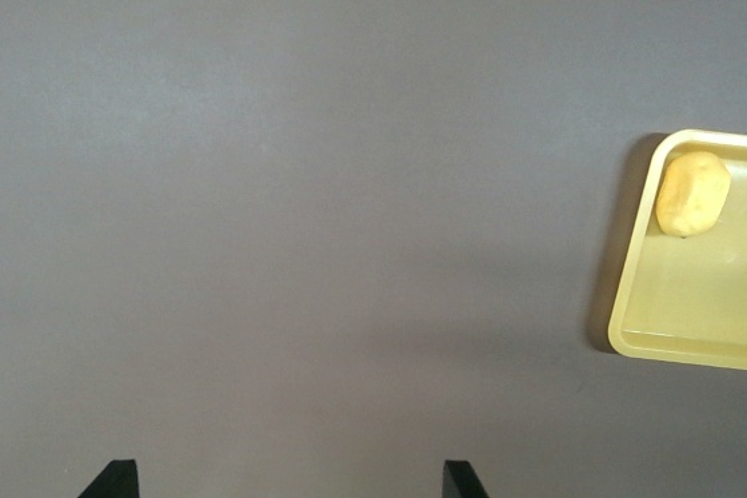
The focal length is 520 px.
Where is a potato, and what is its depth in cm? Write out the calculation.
Location: (692, 192)
Endpoints: (678, 236), (706, 152)
Size in pixels = √((706 - 678)² + (236 - 152)²) = 89 px
Actual size ≈ 9.4 cm
Distance = focal length × actual size / size in pixels = 520 × 9.4 / 89 = 54.9 cm
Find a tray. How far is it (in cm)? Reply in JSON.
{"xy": [680, 313], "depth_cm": 62.0}
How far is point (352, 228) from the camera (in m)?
0.616
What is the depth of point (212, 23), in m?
0.570
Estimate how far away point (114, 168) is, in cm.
61.2
